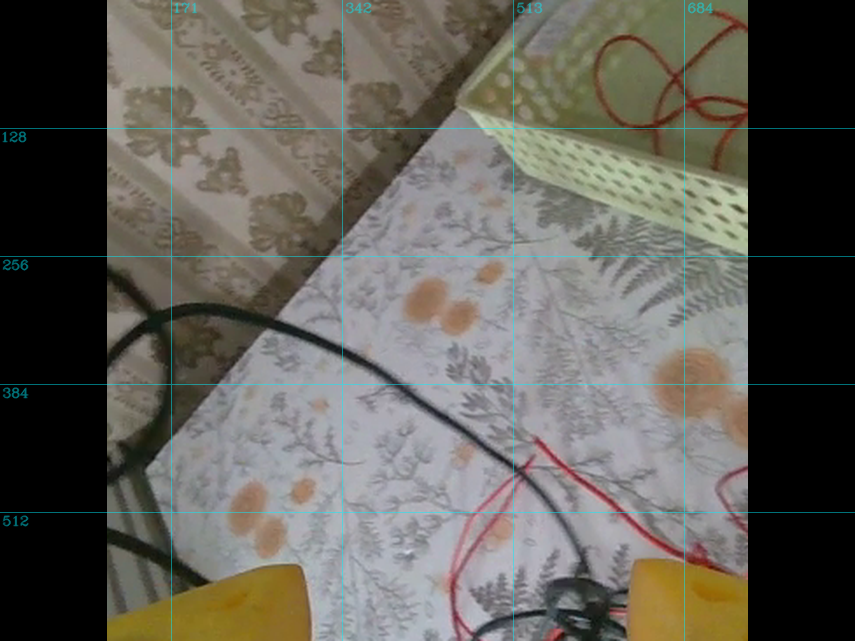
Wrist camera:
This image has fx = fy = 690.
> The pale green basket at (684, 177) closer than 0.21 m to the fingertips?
no
